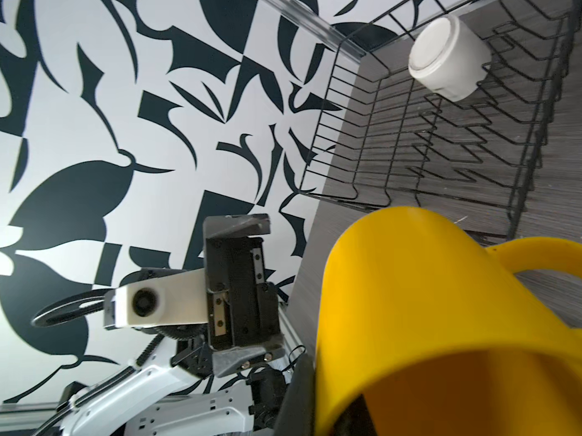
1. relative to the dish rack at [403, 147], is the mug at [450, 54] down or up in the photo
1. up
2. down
1.
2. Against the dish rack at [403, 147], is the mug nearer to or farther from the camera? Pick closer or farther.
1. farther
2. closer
2.
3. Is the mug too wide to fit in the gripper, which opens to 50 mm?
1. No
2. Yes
2.
